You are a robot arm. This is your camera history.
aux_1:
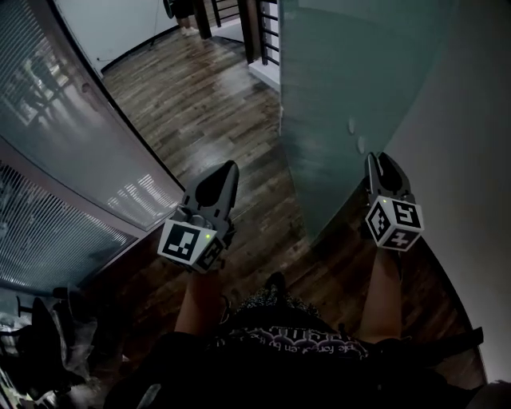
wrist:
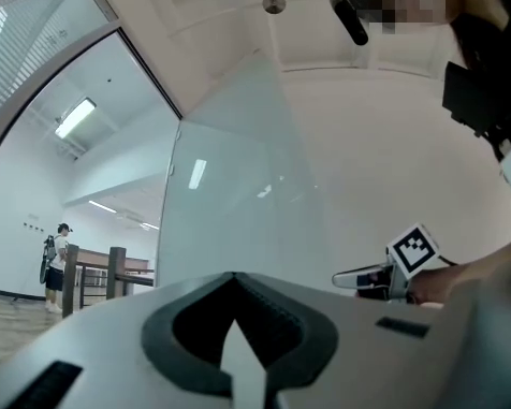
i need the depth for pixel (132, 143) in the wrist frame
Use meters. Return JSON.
{"answer_m": 2.05}
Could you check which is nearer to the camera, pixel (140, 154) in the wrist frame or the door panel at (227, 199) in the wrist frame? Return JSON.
{"answer": "door panel at (227, 199) in the wrist frame"}
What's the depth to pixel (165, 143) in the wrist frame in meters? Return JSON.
{"answer_m": 1.83}
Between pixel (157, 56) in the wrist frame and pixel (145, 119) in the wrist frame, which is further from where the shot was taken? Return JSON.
{"answer": "pixel (145, 119) in the wrist frame"}
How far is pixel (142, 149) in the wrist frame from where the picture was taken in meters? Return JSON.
{"answer_m": 1.92}
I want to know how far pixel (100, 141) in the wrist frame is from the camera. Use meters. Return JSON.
{"answer_m": 2.36}
